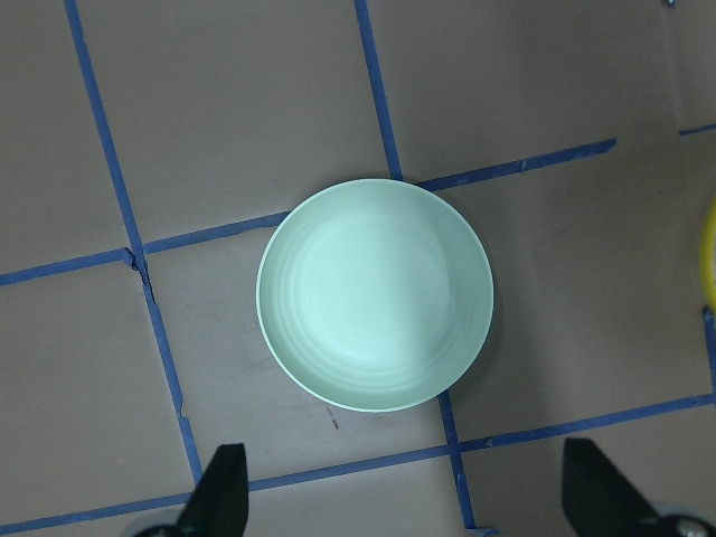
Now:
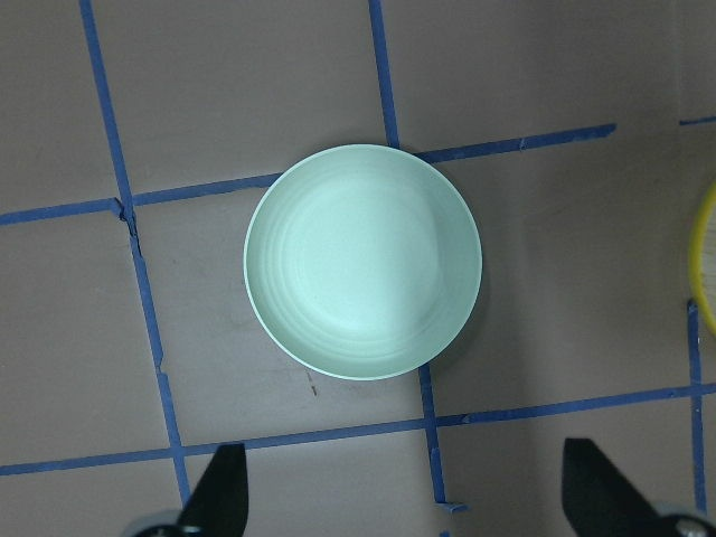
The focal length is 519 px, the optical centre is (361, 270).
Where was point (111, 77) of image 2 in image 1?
[114, 131]
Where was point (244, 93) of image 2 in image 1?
[246, 137]
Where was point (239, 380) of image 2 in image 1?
[260, 419]
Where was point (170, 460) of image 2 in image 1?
hidden
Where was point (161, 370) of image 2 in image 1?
[182, 415]
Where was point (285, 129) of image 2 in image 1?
[289, 168]
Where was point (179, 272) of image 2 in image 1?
[193, 316]
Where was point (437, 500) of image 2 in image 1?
[467, 526]
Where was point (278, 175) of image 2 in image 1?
[285, 214]
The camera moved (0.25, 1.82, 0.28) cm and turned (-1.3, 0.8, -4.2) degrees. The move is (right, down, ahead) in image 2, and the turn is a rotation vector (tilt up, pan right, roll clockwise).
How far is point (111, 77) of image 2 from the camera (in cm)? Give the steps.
Match in image 1: (114, 131)
Lens distortion: small
Corrected for the turn = (114, 131) rotated by (1.3, -0.8, 4.2) degrees = (115, 99)
Parallax in y = 99 − 77 = 22 px
Pixels from centre = 99 − 270 = -171 px
Depth = (focal length × move down − pixels from centre × move ahead) ÷ parallax = (519 × 1.82 − (-171) × 0.28) ÷ 22 = (944.58 − (-47.88)) ÷ 22 = 992.46 ÷ 22 = 45.1 cm
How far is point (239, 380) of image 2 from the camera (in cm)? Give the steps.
Match in image 1: (260, 419)
Lens distortion: small
Corrected for the turn = (260, 419) rotated by (1.3, -0.8, 4.2) degrees = (243, 399)
Parallax in y = 399 − 380 = 19 px
Pixels from centre = 399 − 270 = 129 px
Depth = (focal length × move down − pixels from centre × move ahead) ÷ parallax = (519 × 1.82 − 129 × 0.28) ÷ 19 = (944.58 − 36.12) ÷ 19 = 908.46 ÷ 19 = 47.8 cm
